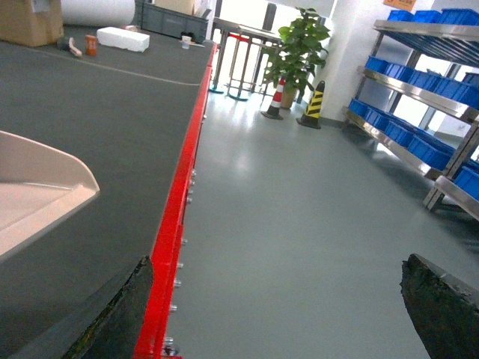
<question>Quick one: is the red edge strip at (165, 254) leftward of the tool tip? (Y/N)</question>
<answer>Y.</answer>
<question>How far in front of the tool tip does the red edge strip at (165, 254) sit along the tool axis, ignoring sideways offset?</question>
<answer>0.256 metres.</answer>
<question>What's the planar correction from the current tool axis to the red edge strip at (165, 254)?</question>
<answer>Left: 0.131 metres and down: 0.242 metres.</answer>
